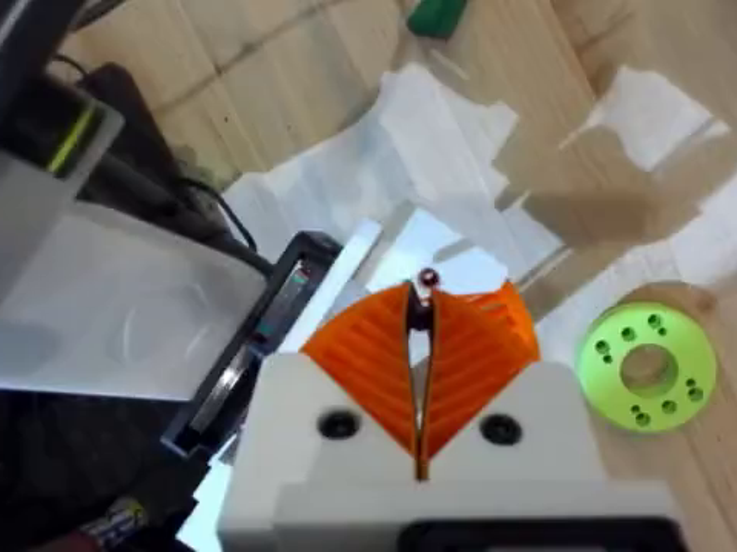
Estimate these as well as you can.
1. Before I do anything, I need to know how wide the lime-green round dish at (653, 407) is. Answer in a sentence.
The real width of the lime-green round dish at (653, 407) is roughly 0.091 meters.
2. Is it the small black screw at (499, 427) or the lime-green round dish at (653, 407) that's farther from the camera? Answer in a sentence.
Between the lime-green round dish at (653, 407) and the small black screw at (499, 427), the one that lies farther from the camera is the lime-green round dish.
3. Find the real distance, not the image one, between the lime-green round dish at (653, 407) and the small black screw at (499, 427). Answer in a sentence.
A straight line from the lime-green round dish at (653, 407) to the small black screw at (499, 427) would be 0.310 meters long.
